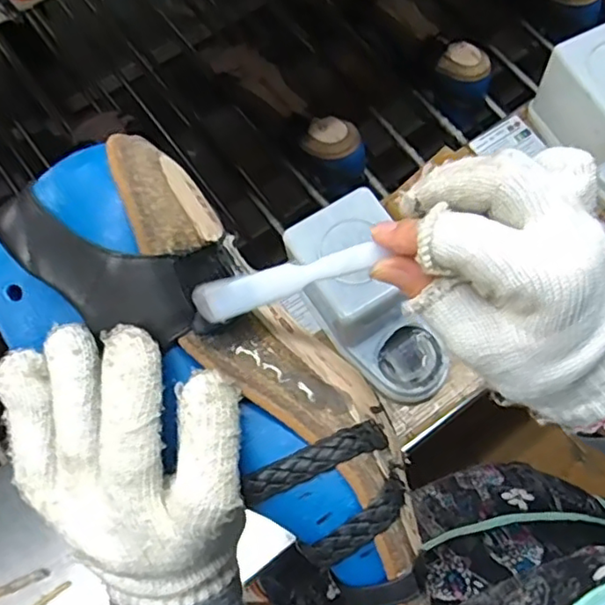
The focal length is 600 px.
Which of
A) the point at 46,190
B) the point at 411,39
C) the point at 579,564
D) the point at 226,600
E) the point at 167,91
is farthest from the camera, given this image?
the point at 167,91

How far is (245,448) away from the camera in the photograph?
242 mm

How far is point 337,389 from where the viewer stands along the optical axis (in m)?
0.255

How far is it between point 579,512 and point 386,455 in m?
0.240

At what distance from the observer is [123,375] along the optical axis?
0.230 metres

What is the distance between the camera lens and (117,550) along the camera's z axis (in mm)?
245

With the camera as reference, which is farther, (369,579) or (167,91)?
(167,91)

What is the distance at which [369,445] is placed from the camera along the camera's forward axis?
239mm

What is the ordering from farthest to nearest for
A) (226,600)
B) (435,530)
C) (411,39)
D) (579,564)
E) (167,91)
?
(167,91) → (411,39) → (435,530) → (226,600) → (579,564)

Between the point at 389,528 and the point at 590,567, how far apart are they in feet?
0.259

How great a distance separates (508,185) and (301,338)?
11.2 centimetres

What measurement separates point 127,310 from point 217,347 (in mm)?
36

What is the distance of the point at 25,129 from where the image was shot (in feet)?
3.914

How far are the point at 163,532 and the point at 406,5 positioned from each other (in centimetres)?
72.1

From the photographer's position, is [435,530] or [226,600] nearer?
[226,600]

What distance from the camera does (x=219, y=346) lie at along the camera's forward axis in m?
0.242

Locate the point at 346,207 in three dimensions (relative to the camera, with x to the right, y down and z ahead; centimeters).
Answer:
(4.4, -8.8, 57.7)

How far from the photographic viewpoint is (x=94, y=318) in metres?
0.245

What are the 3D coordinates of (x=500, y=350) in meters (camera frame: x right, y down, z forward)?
(0.084, 0.020, 0.244)

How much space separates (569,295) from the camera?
21.7 centimetres

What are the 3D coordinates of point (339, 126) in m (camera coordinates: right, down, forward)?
(0.047, -0.201, 0.711)

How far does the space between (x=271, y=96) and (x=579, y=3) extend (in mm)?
409

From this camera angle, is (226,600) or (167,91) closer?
(226,600)
